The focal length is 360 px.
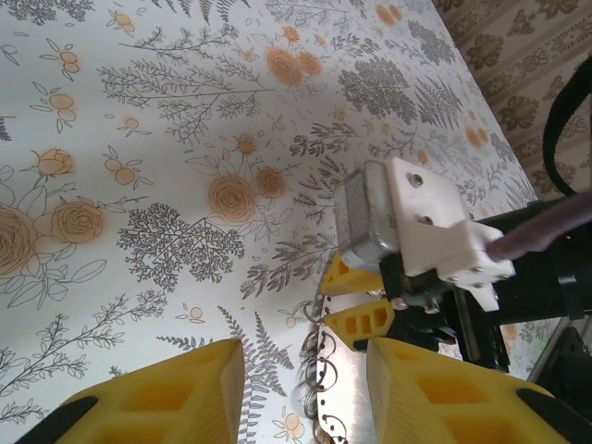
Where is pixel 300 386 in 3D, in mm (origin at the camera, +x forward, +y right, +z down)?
(258, 1, 118)

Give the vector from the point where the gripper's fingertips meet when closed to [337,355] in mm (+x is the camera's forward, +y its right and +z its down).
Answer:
(190, 28, 71)

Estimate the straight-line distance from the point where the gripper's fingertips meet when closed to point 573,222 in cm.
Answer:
8.0

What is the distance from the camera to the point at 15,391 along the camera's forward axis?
0.172 metres

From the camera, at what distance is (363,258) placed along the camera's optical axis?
14.0 cm

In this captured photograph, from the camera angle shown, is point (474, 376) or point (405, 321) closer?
point (474, 376)

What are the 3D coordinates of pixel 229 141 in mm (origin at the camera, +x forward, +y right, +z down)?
(298, -57, -67)

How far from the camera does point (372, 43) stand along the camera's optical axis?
0.500 m

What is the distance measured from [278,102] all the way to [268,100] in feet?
0.039

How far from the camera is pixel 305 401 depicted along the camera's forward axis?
0.256 meters

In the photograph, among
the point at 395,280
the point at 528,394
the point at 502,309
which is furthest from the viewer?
the point at 502,309

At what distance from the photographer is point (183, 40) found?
12.12 inches

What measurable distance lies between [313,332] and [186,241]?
0.119 meters

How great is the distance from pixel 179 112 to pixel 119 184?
0.080m

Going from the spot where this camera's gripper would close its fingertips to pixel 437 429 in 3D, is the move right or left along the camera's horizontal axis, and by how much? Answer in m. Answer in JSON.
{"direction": "right", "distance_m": 0.019}

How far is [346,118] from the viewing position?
40.2 cm

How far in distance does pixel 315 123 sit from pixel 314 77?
6.4cm

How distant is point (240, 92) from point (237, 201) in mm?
109

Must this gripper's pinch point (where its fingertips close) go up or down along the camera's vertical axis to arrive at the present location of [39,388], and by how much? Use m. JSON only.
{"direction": "down", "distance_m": 0.048}

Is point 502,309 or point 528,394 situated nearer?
point 528,394

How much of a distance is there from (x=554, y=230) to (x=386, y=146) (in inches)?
13.52

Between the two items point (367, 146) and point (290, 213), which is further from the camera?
point (367, 146)

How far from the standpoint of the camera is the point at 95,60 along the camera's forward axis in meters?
0.255

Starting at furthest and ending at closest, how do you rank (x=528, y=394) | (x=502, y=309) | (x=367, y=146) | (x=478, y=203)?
(x=478, y=203)
(x=367, y=146)
(x=502, y=309)
(x=528, y=394)

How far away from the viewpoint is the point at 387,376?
0.074 m

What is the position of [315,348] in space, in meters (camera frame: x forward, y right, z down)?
(0.277, 0.013, 0.097)

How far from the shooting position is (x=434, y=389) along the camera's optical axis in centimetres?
7.1
